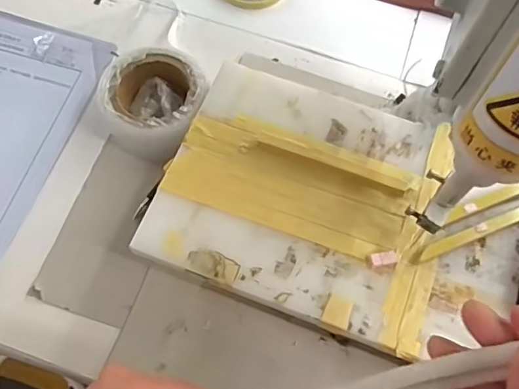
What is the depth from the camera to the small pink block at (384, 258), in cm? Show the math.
Edge pixels: (370, 261), (398, 256)
Actual size across the line of sight ≈ 2.3 cm
Size in the image = sqrt((398 - 370)^2 + (261 - 256)^2) = 28 px
Focal length ≈ 520 px
Distance = focal length * actual size / size in the image = 520 * 2.3 / 28 = 42.7 cm
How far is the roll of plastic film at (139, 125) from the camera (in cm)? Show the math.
Edge pixels: (176, 49), (124, 148)
Actual size across the line of sight ≈ 10.9 cm
Size in the image = sqrt((176 - 124)^2 + (148 - 49)^2) = 112 px
Distance = focal length * actual size / size in the image = 520 * 10.9 / 112 = 50.6 cm
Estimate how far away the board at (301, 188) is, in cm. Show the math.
Edge pixels: (165, 170), (435, 277)
Actual size across the line of sight ≈ 24.4 cm
Size in the image = sqrt((435 - 165)^2 + (277 - 170)^2) = 290 px
Distance = focal length * actual size / size in the image = 520 * 24.4 / 290 = 43.8 cm
